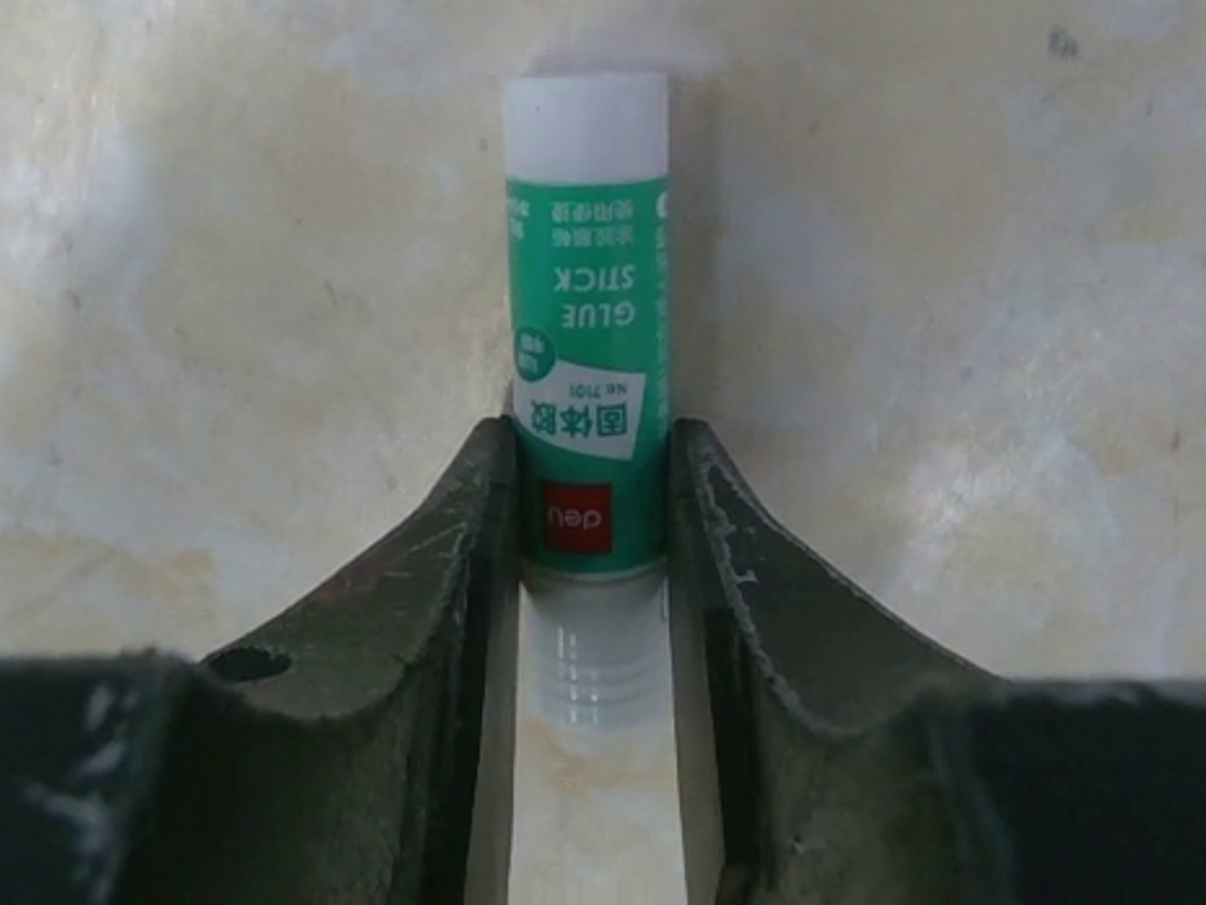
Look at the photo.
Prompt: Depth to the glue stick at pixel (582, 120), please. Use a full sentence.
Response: From where the picture was taken, the glue stick at pixel (582, 120) is about 12.6 centimetres away.

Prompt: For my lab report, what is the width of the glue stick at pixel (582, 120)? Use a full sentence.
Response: Edge to edge, the glue stick at pixel (582, 120) spans 1.9 centimetres.

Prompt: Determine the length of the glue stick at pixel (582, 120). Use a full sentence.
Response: In real life, the glue stick at pixel (582, 120) is about 8.0 centimetres long.

